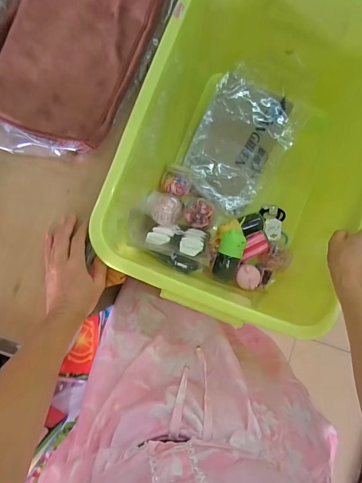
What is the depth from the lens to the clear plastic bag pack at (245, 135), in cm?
75.2
